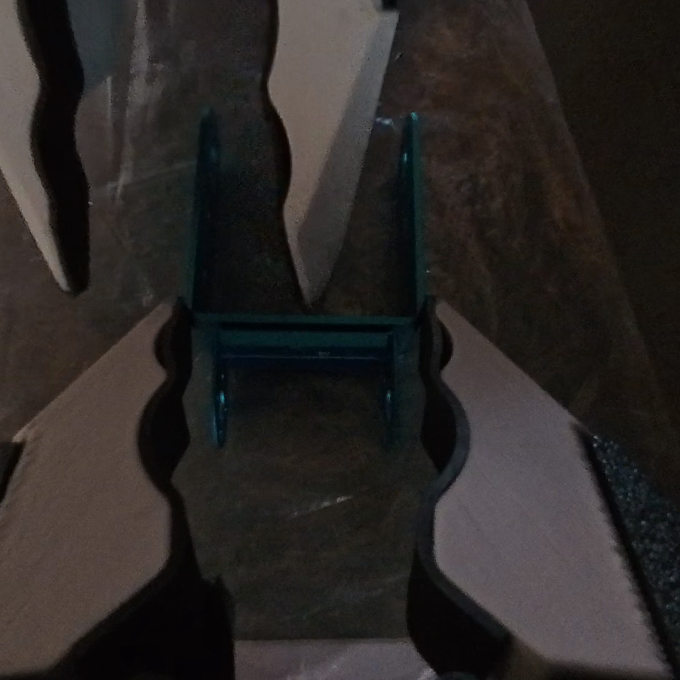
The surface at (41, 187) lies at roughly 0.126m from the camera.
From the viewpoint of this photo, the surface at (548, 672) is 0.062m away.
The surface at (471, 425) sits 0.096m from the camera.
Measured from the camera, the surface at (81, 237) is 0.143m away.
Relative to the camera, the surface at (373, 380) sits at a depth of 0.159m.
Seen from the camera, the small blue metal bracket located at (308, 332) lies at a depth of 0.139m.
